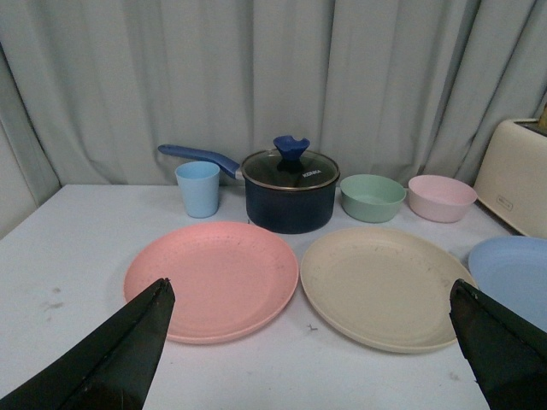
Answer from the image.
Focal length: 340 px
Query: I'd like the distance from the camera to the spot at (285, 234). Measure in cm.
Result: 58.0 centimetres or so.
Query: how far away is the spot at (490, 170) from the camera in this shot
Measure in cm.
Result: Around 63.8 centimetres.
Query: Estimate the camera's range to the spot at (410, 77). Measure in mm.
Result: 592 millimetres.
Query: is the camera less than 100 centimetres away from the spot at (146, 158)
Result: yes
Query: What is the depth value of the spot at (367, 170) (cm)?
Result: Roughly 68.7 centimetres.
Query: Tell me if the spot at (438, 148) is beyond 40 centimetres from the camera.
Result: yes
